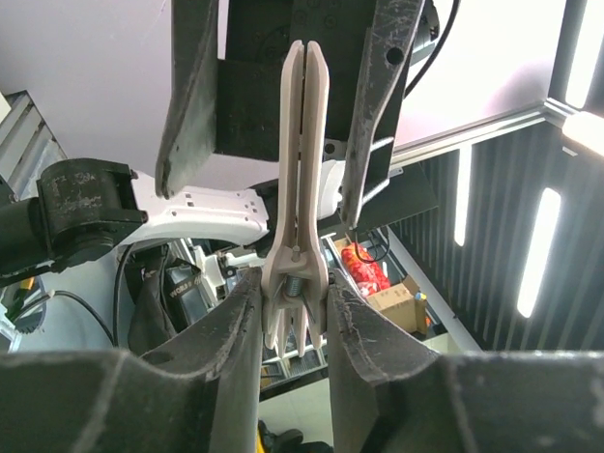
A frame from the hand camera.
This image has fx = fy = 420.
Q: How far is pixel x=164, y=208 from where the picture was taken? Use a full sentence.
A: Measured from the camera, pixel x=164, y=208 is 41.5 centimetres away.
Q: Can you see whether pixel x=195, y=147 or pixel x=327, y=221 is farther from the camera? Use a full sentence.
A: In terms of distance to the camera, between pixel x=195, y=147 and pixel x=327, y=221 the larger belongs to pixel x=327, y=221.
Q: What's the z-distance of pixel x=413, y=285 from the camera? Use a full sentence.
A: In this image, the depth of pixel x=413, y=285 is roughly 420.7 centimetres.
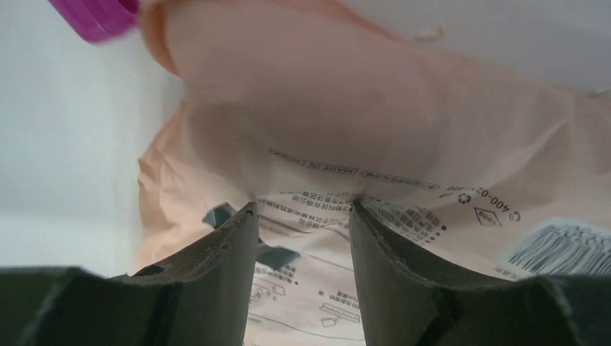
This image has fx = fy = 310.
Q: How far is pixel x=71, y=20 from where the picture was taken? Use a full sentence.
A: Measured from the camera, pixel x=71, y=20 is 10.5 centimetres away.
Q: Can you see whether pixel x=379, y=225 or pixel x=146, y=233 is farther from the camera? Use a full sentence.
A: In terms of distance to the camera, between pixel x=379, y=225 and pixel x=146, y=233 the larger belongs to pixel x=146, y=233.
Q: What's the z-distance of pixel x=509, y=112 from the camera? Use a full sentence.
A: In this image, the depth of pixel x=509, y=112 is roughly 13.0 centimetres.
